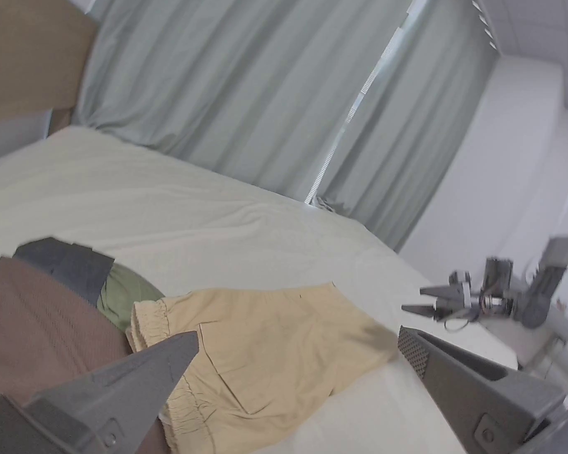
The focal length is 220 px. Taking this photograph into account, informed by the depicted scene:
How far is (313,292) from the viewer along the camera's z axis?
50.2 cm

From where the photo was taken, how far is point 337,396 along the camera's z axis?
271 mm

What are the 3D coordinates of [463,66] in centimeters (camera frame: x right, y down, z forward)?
(157.0, -143.0, 123.8)

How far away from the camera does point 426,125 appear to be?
145.8cm

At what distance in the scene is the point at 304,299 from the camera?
463 millimetres

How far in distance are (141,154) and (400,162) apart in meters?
1.74

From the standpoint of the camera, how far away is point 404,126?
1395 millimetres

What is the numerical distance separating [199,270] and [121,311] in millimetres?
190

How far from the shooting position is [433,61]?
1145mm

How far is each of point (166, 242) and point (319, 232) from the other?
0.69 meters

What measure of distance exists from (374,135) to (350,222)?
2.125ft

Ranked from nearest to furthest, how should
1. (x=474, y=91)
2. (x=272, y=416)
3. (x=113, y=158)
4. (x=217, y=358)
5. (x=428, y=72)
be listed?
1. (x=272, y=416)
2. (x=217, y=358)
3. (x=113, y=158)
4. (x=428, y=72)
5. (x=474, y=91)

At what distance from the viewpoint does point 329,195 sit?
4.994ft

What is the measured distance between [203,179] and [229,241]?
1.586 feet

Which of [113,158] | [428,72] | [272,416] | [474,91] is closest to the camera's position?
[272,416]

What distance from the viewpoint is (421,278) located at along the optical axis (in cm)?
110.9

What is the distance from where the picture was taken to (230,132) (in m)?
1.06

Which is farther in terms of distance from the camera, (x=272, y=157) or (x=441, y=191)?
(x=441, y=191)

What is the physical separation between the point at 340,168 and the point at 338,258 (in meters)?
0.85

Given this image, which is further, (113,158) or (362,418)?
(113,158)

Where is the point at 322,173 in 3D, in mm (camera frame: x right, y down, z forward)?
(253, -358, 1398)

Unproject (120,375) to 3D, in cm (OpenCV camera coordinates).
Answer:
(-4.8, 4.3, 4.6)
